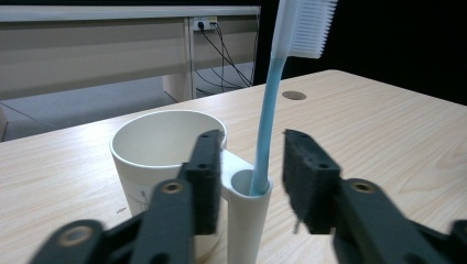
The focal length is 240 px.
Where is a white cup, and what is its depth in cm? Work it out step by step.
Pixel: (153, 142)
Edge pixels: (120, 178), (202, 113)
Apparent span = sqrt((202 - 120)^2 + (178 - 113)^2) = 105 px
Real span: about 7.6 cm
Depth = focal length * real span / apparent span = 240 * 7.6 / 105 = 17.4 cm
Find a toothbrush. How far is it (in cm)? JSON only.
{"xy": [302, 29], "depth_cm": 7.9}
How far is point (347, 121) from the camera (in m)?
0.394
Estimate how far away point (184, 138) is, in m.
0.200
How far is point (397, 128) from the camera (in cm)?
37.9
